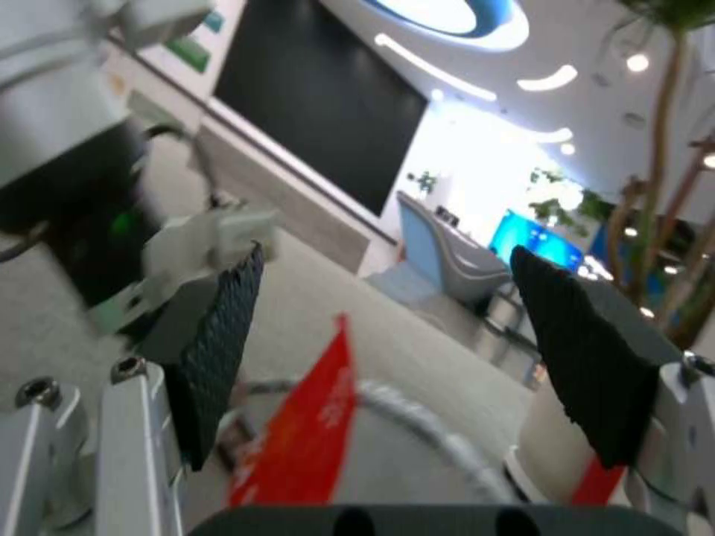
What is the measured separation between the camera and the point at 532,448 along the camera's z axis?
147.3 centimetres

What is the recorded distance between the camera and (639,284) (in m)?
1.394

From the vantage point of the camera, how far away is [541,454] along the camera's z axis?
1433mm

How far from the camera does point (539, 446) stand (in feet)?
4.741

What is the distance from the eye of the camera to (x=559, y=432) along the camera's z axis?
4.526 ft

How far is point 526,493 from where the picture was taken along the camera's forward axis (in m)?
1.376

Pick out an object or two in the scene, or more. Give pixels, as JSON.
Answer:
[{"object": "red cup", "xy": [305, 431]}]
